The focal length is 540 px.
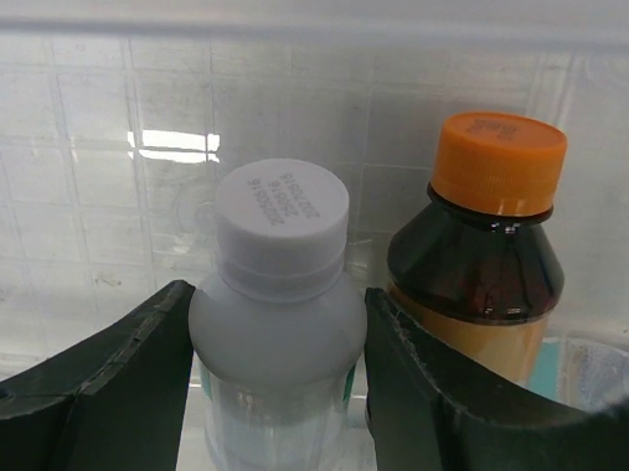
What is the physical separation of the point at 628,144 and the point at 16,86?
0.573 feet

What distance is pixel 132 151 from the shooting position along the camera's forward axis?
0.16 m

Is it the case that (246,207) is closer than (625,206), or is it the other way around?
(246,207)

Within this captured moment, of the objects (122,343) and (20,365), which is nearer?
(122,343)

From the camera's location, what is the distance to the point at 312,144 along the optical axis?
15.6 centimetres

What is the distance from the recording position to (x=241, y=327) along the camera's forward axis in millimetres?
123

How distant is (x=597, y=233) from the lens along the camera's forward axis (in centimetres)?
16.6

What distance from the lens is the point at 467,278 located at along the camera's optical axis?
0.13m

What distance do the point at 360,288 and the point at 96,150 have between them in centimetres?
9.4

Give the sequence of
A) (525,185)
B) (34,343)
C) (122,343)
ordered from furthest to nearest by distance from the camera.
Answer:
(34,343) → (525,185) → (122,343)

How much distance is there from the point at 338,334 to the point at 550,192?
2.30 inches

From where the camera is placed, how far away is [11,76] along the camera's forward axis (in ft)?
0.49

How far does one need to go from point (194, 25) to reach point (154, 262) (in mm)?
77

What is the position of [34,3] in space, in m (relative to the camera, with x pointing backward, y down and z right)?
(-0.139, -0.062, -0.075)

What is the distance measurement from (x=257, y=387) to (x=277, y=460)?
33mm

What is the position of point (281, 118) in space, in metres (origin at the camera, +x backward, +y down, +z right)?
(-0.153, -0.033, -0.010)

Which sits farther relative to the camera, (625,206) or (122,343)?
(625,206)

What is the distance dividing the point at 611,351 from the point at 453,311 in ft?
0.29

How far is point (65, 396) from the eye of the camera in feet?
0.23

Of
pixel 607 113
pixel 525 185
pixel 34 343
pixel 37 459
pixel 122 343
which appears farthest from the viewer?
pixel 34 343

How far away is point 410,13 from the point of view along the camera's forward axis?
13.8cm

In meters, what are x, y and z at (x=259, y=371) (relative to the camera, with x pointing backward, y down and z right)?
(-0.124, 0.031, -0.013)

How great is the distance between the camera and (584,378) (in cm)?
18.7
